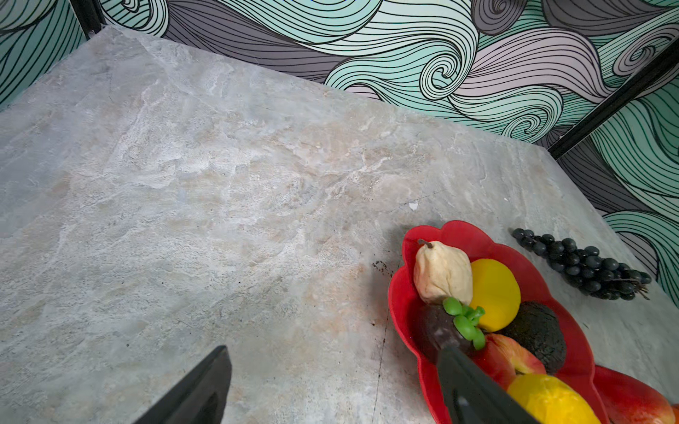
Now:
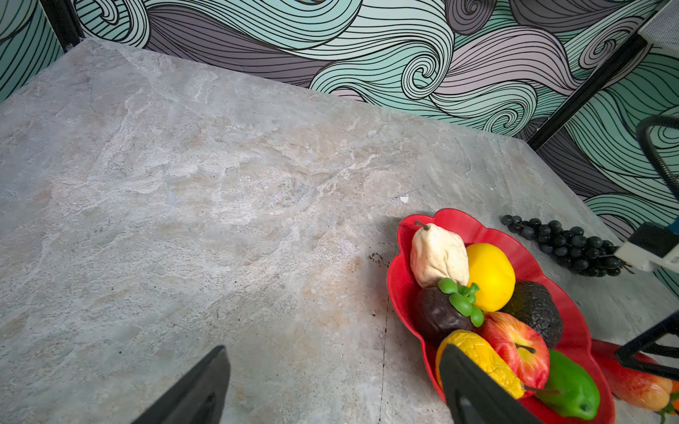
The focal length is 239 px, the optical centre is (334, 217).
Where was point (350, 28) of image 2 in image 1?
[370, 23]
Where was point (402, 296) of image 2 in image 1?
[403, 311]
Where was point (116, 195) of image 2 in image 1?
[130, 188]
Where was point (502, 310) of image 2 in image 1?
[504, 330]
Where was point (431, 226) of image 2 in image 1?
[435, 244]
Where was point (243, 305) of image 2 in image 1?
[246, 306]
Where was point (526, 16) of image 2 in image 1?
[559, 17]
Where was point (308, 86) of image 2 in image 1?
[323, 81]
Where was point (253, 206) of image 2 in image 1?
[261, 206]
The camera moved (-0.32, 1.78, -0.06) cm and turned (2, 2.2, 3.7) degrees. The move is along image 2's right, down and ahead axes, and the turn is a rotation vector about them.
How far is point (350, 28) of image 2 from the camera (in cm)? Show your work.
In image 1: (370, 23)
Lens distortion: small, but non-square pixels can throw off triangulation
Depth by eye ~ 51.2 cm
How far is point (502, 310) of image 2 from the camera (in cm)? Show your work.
In image 1: (504, 330)
Lens distortion: small, but non-square pixels can throw off triangulation
Depth by eye ~ 29.3 cm
